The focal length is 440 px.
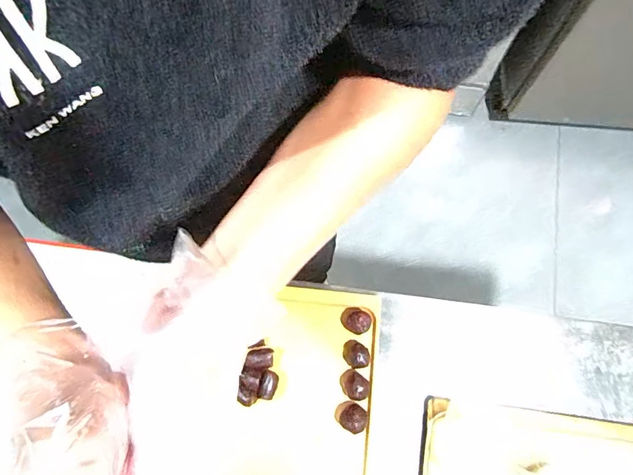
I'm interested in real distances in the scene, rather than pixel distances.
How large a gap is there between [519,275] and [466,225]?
0.736ft

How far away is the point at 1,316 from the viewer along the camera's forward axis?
253mm

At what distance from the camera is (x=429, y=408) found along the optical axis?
54.9cm

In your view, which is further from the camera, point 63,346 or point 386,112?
point 386,112

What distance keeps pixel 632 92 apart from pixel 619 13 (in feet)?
0.805

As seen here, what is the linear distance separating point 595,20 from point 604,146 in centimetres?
40.8

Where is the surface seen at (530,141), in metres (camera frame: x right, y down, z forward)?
(0.749, -0.336, 1.534)

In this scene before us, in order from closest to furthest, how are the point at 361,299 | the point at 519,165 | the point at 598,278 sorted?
the point at 361,299 → the point at 598,278 → the point at 519,165

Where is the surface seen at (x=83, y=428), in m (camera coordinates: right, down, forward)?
(-0.108, 0.088, 0.203)

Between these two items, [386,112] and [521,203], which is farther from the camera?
[521,203]

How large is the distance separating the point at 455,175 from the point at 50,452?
145.5cm

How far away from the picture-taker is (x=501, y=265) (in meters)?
1.374

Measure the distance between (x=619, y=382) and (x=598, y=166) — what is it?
1204 millimetres

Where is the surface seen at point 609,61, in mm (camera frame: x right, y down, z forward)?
(954, -575, 1427)

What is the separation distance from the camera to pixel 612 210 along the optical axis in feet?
4.822

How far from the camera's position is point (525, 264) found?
54.32 inches

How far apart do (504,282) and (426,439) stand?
930 millimetres

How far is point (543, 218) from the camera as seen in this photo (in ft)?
4.735

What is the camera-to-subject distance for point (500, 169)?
4.951 feet

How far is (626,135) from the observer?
59.28 inches

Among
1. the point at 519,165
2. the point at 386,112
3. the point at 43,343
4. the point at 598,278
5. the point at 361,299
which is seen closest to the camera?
the point at 43,343

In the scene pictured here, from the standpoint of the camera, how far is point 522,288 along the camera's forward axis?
1341mm

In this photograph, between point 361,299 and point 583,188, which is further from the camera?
point 583,188
